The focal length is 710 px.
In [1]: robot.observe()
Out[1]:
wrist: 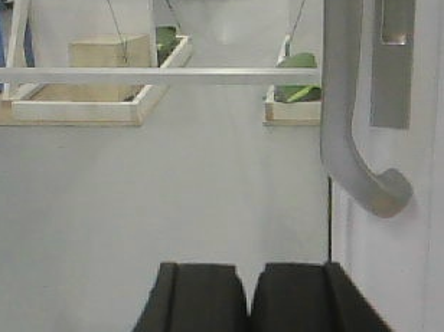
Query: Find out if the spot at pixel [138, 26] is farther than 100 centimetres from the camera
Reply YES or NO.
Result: NO
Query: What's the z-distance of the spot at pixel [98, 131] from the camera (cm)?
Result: 56.5 centimetres
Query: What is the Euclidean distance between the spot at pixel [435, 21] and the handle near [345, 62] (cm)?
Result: 8.1 centimetres
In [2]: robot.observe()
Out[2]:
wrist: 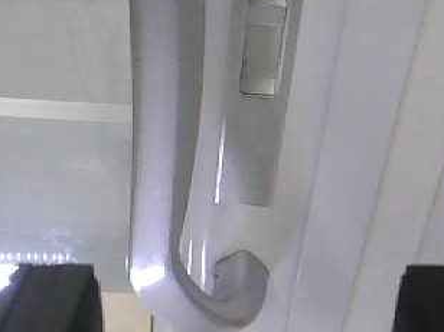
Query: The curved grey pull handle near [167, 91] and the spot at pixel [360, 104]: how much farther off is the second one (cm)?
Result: 7.0 centimetres
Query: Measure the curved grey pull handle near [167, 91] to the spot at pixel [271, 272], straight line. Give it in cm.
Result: 15.8 centimetres
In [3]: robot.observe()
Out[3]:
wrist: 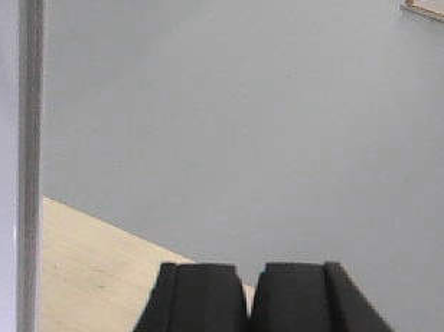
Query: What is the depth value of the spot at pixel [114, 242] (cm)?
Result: 139.9 centimetres
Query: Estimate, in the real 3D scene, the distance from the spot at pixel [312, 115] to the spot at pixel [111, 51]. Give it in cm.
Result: 58.9 centimetres
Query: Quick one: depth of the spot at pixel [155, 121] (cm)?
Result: 176.9 centimetres
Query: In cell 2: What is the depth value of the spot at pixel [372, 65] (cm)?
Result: 28.7 centimetres
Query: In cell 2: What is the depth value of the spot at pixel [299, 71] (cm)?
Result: 29.0 centimetres
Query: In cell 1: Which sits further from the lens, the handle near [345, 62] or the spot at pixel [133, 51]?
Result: the spot at pixel [133, 51]
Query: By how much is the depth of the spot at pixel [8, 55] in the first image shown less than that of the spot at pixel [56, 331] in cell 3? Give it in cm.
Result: 67.1 centimetres
